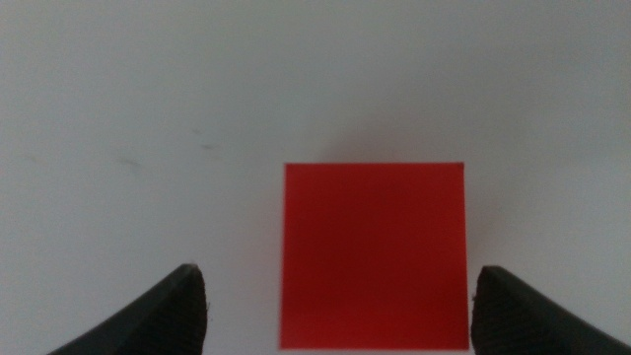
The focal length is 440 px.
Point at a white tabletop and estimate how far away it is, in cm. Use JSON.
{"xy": [148, 117], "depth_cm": 17.5}
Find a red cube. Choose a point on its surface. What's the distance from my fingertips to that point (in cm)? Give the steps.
Where the fingertips would meet: at (336, 300), depth ≈ 11.9 cm
Red cube: at (373, 253), depth ≈ 12.0 cm
Ahead = object depth - fingertip depth = 12.0 - 11.9 = 0.1 cm
Right of the fingertips ≈ 1.0 cm
Down from the fingertips ≈ -1.2 cm
Straight-line distance = √(ahead² + right² + down²) = √(0.1² + 1.0² + (-1.2)²) = 1.6 cm
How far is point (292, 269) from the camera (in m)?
0.121
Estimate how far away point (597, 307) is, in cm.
16.2
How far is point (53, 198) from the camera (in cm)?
17.4
